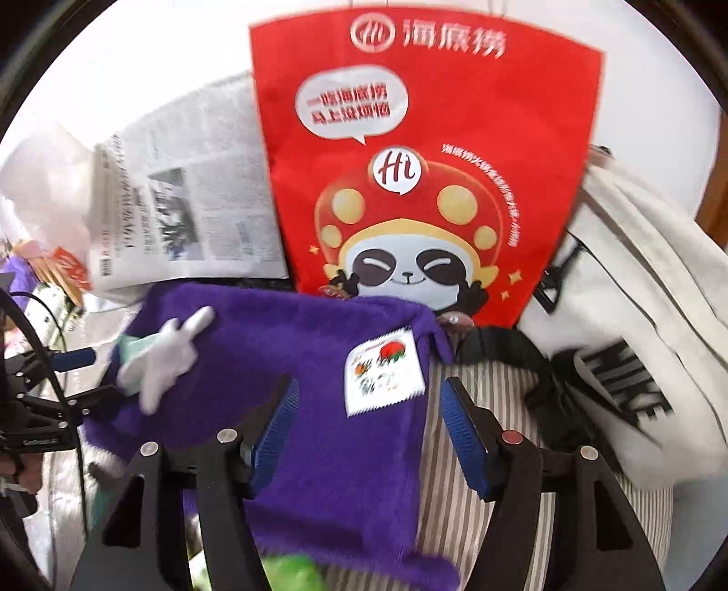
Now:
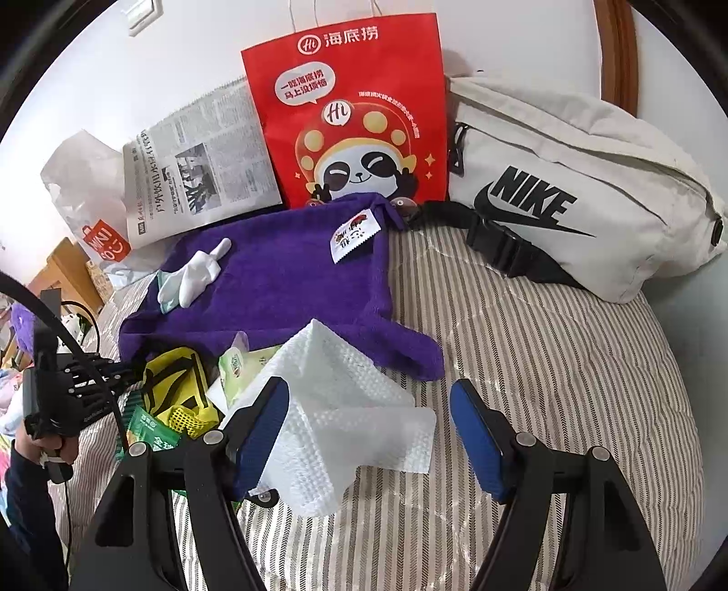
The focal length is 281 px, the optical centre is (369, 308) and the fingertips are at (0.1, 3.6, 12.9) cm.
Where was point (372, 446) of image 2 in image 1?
out of view
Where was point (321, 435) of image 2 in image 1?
out of view
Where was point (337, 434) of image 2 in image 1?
out of view
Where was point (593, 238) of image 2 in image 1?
[661, 451]
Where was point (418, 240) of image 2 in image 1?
[465, 386]
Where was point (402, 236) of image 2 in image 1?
[446, 374]
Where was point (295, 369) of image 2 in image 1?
out of view
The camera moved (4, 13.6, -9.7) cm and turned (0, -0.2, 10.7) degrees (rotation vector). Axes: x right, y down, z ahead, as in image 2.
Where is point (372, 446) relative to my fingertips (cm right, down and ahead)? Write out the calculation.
Same point in image 1: out of view, so can't triangulate
Depth ≈ 16.8 cm
Right of the camera ≈ 0.2 cm
Down from the camera ≈ 9.0 cm
Offset = (right, down, depth) − fingertips = (0.2, 9.0, 16.8) − (0.1, 3.6, 12.9) = (0.1, 5.4, 3.9) cm
Between the fingers? no
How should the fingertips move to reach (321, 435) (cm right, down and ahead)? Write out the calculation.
Same point in image 1: out of view, so can't triangulate
Depth ≈ 13.7 cm
Right of the camera ≈ -2.6 cm
Down from the camera ≈ 6.8 cm
Offset = (right, down, depth) − fingertips = (-2.6, 6.8, 13.7) − (0.1, 3.6, 12.9) = (-2.7, 3.2, 0.8) cm
Between the fingers? no
